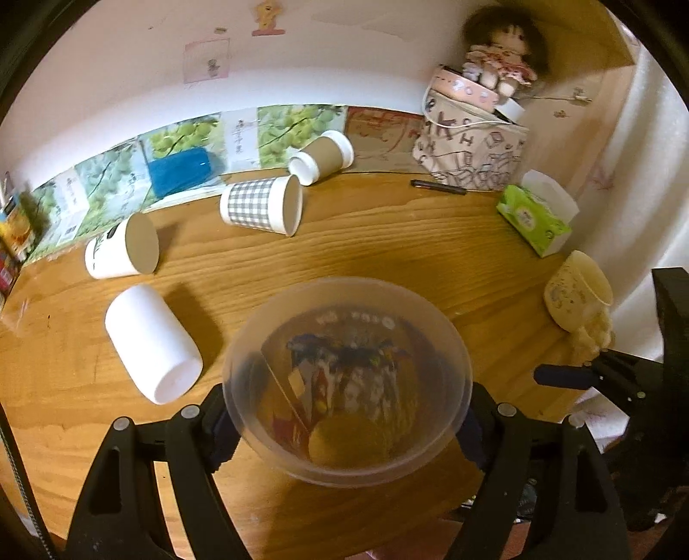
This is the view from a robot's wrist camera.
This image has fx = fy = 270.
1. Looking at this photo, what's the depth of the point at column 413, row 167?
roughly 46.5 cm
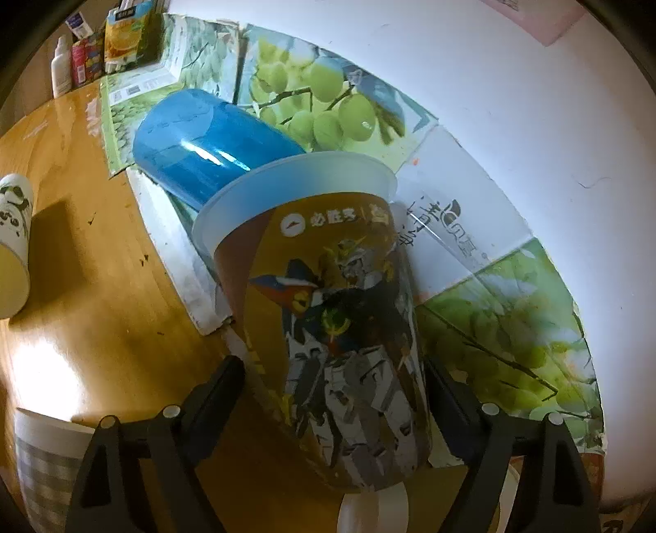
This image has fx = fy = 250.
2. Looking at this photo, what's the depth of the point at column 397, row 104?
roughly 8.4 cm
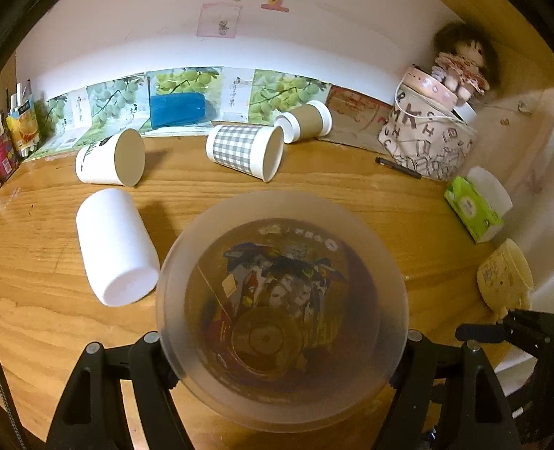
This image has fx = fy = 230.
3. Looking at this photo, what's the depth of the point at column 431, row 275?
roughly 23.4 cm
